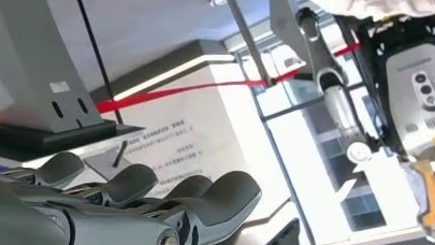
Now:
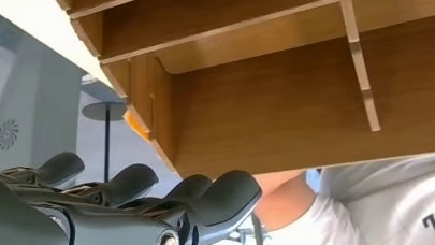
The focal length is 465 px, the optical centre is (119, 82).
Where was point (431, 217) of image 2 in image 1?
out of view
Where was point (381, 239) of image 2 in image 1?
out of view
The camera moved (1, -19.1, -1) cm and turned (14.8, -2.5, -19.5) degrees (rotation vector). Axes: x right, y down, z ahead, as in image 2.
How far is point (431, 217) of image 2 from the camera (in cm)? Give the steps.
In image 1: out of view, so can't triangulate
Estimated depth: about 67.8 cm
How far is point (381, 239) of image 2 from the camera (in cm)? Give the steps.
In image 1: out of view, so can't triangulate
Estimated depth: about 68.0 cm
